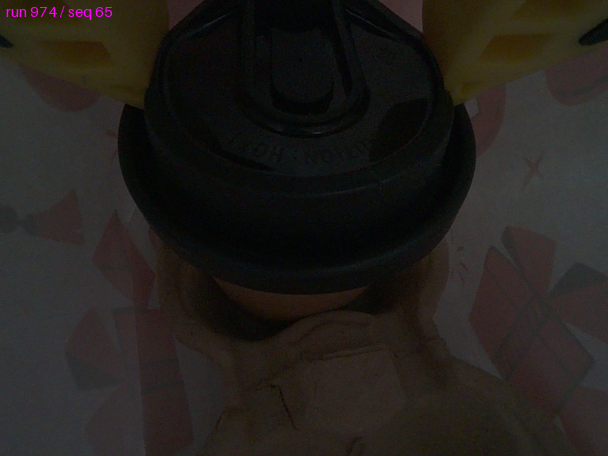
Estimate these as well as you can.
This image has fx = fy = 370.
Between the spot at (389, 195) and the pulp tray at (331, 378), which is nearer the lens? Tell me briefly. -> It looks like the spot at (389, 195) is nearer.
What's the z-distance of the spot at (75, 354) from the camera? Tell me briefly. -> The depth is 5.8 inches.
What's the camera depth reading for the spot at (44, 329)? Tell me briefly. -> It's about 5.9 inches away.
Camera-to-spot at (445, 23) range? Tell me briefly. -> 2.6 inches, roughly.
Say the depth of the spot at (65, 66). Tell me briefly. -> About 2.7 inches from the camera.
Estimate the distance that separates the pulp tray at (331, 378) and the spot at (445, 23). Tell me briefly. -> Best guess: 3.4 inches.
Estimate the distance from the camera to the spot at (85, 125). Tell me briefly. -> 7.9 inches from the camera.
